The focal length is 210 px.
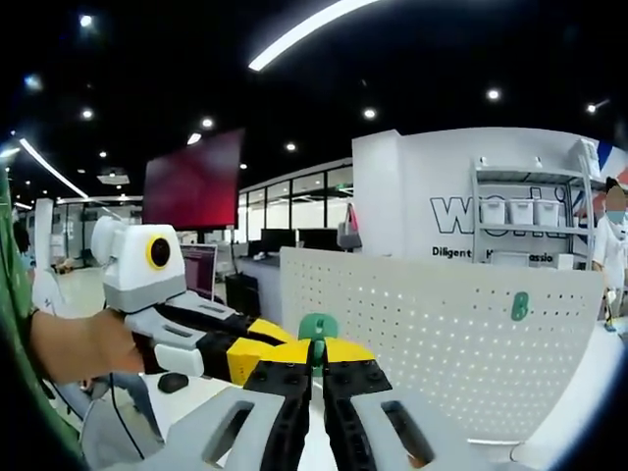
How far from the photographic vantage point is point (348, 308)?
392 millimetres

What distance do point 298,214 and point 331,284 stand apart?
4329 mm

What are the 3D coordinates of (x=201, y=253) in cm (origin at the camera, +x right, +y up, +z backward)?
(-47.8, -4.4, -76.7)

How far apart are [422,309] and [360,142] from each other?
2.910 metres

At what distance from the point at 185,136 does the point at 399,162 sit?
12.419 feet

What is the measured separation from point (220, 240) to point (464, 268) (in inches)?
278.17

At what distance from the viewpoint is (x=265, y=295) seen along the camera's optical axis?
2.463 metres

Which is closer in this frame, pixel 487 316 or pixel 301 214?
pixel 487 316

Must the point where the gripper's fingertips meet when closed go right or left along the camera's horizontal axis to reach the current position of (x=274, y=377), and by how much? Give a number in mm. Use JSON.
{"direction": "left", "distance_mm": 27}

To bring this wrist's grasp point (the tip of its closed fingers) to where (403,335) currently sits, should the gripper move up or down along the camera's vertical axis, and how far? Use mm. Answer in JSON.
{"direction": "down", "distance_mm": 104}

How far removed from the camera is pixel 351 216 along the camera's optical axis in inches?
107.63

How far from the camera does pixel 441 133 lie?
2128mm

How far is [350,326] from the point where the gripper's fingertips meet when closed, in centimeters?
29.0

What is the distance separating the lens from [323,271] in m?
0.433

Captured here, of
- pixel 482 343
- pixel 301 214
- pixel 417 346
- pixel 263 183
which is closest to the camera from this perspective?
pixel 482 343

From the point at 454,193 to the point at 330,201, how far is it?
2.422 meters

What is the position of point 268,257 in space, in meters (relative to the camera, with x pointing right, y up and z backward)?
(-0.705, -0.210, -2.954)

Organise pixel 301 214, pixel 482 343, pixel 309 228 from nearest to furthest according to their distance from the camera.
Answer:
pixel 482 343, pixel 309 228, pixel 301 214

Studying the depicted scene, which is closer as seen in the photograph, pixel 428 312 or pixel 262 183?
pixel 428 312

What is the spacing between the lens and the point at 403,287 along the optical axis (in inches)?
12.32

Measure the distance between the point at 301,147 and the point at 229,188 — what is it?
4011 millimetres

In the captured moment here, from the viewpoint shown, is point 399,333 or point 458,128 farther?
point 458,128

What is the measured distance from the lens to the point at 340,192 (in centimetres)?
388.9

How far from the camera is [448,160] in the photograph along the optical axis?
6.934 feet

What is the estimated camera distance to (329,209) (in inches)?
160.56

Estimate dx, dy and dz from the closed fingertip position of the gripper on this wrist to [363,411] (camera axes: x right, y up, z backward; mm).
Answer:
(3, 3, 80)

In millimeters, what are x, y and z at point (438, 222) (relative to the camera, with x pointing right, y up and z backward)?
(1528, 264, -2297)
